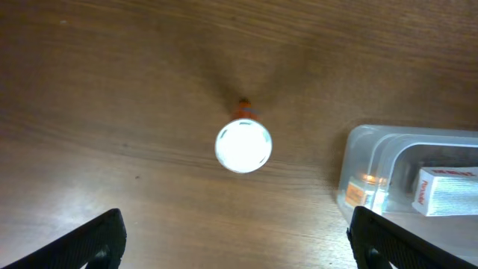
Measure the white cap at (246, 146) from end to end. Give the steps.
True size ≈ 3.5 cm
Endpoints: (215, 146), (271, 146)
Size in pixels = 271 - 215 = 56 px
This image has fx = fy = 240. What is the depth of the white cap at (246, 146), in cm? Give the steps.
Depth = focal length × true size / size in pixels = 240 × 3.5 / 56 = 15.0 cm
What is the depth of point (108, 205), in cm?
31.5
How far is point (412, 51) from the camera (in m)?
0.27
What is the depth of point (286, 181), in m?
0.30
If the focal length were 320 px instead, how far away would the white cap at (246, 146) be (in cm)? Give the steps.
Depth = focal length × true size / size in pixels = 320 × 3.5 / 56 = 20.0 cm
